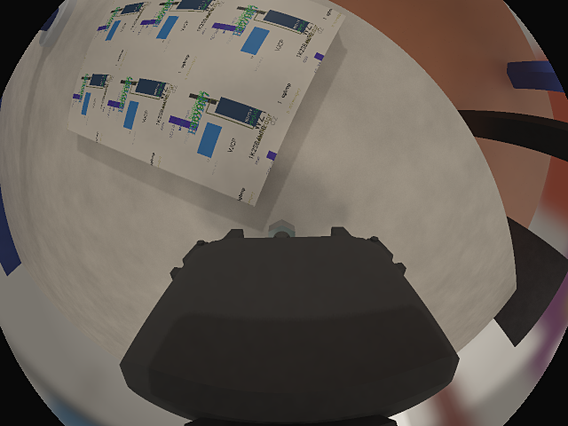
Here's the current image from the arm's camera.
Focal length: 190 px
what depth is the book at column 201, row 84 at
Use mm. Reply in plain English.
I'd estimate 89 millimeters.
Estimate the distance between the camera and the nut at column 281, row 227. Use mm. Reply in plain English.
Depth: 134 millimeters.
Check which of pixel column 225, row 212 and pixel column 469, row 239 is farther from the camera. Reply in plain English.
I think pixel column 469, row 239.
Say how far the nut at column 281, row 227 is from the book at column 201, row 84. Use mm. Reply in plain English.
Roughly 110 millimeters in a straight line.
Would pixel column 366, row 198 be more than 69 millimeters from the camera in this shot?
Yes
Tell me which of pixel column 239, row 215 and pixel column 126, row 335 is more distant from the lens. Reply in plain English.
That's pixel column 126, row 335.
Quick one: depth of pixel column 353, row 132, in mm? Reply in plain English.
About 119 millimeters.
